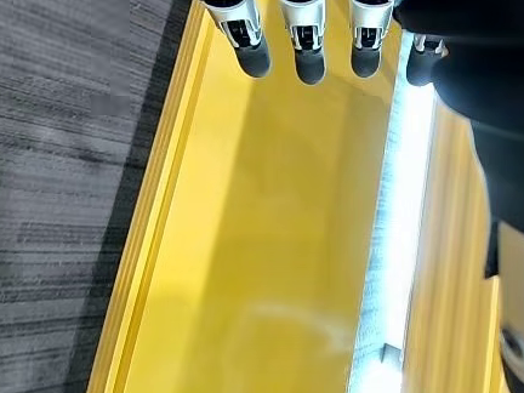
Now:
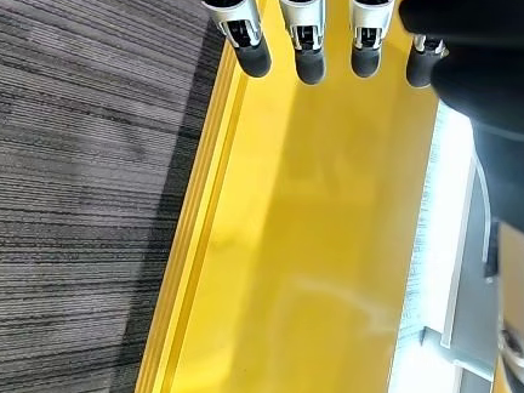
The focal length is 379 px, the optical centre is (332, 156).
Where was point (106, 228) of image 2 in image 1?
[47, 265]
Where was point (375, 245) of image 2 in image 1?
[327, 267]
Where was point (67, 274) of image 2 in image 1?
[5, 315]
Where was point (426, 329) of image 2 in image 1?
[386, 346]
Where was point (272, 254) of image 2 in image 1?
[219, 283]
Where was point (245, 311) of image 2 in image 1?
[192, 342]
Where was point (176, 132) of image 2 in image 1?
[123, 163]
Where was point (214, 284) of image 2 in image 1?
[158, 317]
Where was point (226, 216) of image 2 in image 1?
[170, 248]
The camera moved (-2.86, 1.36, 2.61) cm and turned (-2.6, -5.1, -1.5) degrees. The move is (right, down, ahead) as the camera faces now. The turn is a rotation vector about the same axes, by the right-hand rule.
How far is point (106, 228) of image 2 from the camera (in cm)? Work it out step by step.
Match in image 1: (47, 265)
Lens distortion: small
Corrected for the turn = (47, 265) rotated by (2.6, 5.1, 1.5) degrees = (97, 234)
Shift in x = 97 - 106 = -9 px, too small to triangulate
Depth: about 53.6 cm
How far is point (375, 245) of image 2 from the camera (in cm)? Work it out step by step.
Match in image 1: (327, 267)
Lens distortion: small
Corrected for the turn = (327, 267) rotated by (2.6, 5.1, 1.5) degrees = (358, 249)
Shift in x = 358 - 375 = -17 px
Pixels from centre = 358 - 332 = 26 px
Depth = (focal length * move right - pixels from centre * move ahead) / shift = (379 * (-2.86) - 26 * 2.61) / (-17) = (-1083.94 - 67.86) / (-17) = -1151.8 / (-17) = 67.8 cm
